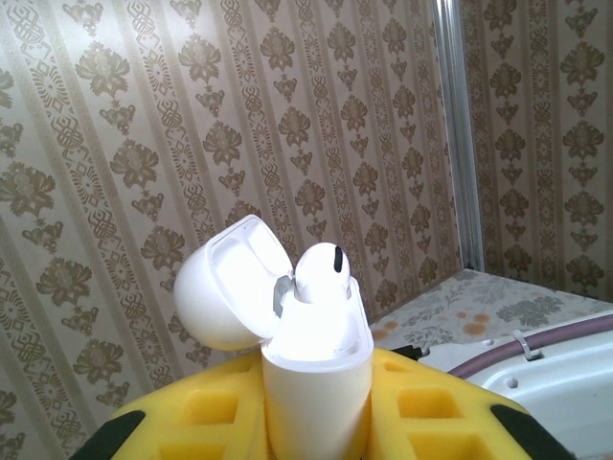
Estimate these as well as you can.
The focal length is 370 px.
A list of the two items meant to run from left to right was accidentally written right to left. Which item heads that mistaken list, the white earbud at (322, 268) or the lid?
The white earbud
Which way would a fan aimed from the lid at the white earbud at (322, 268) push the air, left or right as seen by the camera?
Right
